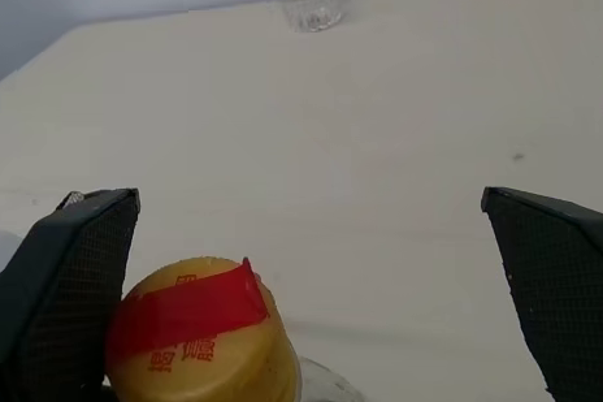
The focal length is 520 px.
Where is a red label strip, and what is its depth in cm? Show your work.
Position in the image: (221, 303)
Edge pixels: (106, 338), (258, 289)
Size in pixels = sqrt((258 - 106)^2 + (338 - 289)^2) = 160 px
Actual size ≈ 2.5 cm
Distance from the camera = focal length * actual size / size in pixels = 520 * 2.5 / 160 = 8.1 cm
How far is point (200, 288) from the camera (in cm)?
8.8
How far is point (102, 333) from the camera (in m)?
0.08
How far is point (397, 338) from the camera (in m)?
0.24
